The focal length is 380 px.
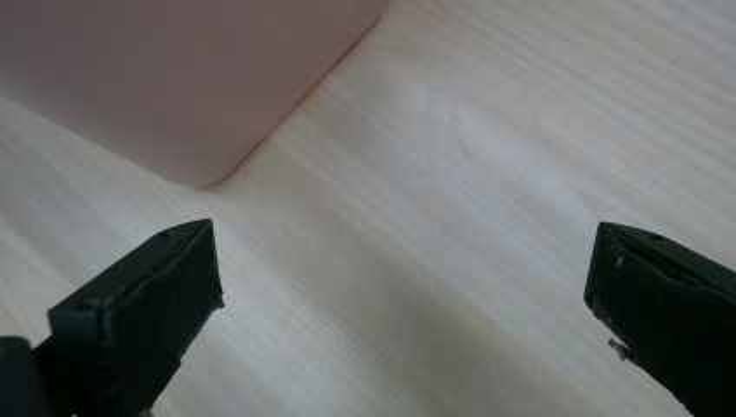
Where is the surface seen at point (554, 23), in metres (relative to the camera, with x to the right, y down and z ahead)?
(0.095, -0.093, 0.190)

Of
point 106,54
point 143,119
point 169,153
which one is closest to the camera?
point 106,54

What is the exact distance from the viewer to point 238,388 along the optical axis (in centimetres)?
15.5

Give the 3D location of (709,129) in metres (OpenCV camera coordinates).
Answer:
(0.155, -0.036, 0.170)

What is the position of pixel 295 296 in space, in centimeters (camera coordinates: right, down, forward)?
(-3.1, 3.8, 16.3)

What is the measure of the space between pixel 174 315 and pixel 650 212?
0.605 feet

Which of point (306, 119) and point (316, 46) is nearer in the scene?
point (316, 46)

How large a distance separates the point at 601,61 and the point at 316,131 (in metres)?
0.14

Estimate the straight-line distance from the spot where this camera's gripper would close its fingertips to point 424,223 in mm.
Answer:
57

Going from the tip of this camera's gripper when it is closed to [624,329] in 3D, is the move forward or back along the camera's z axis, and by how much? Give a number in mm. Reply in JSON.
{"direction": "back", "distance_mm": 35}

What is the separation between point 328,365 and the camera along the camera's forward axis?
6.10 inches

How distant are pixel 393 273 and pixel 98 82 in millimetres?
122

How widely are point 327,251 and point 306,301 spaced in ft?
0.08

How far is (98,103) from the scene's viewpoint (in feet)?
0.36

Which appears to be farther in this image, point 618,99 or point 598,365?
point 618,99

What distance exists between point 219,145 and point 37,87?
0.07 metres

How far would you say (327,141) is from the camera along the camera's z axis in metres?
0.18

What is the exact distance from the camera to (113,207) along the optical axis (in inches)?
7.03

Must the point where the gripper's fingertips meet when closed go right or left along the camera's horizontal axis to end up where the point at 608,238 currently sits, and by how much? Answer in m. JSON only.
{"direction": "right", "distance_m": 0.042}

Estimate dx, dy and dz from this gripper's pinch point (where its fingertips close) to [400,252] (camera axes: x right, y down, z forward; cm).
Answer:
(0.5, 1.3, 5.3)

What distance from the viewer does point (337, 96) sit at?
0.19 m

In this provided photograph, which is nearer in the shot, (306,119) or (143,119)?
(143,119)

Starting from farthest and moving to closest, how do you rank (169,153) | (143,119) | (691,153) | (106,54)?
(691,153) > (169,153) > (143,119) > (106,54)

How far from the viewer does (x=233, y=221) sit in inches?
6.82

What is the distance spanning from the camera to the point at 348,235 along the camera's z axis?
16.8cm

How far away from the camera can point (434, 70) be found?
0.613 ft

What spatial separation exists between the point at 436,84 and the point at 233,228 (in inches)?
4.67
